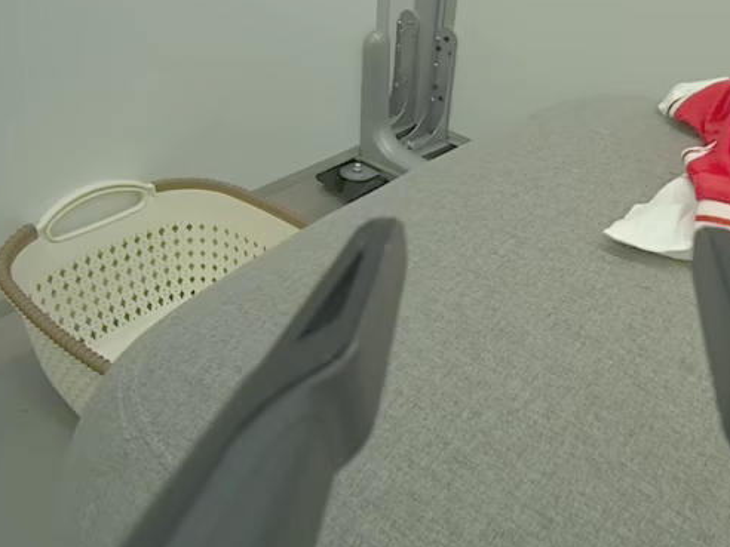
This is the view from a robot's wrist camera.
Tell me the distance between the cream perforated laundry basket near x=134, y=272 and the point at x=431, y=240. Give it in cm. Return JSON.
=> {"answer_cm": 49.0}
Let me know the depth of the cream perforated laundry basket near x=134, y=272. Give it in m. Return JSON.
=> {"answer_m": 0.784}
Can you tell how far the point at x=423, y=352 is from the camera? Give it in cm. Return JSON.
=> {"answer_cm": 30.3}
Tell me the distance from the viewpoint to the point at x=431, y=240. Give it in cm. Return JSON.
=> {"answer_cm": 36.5}
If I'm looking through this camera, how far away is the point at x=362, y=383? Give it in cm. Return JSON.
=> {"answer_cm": 8.5}
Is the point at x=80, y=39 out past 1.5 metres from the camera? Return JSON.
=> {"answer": false}
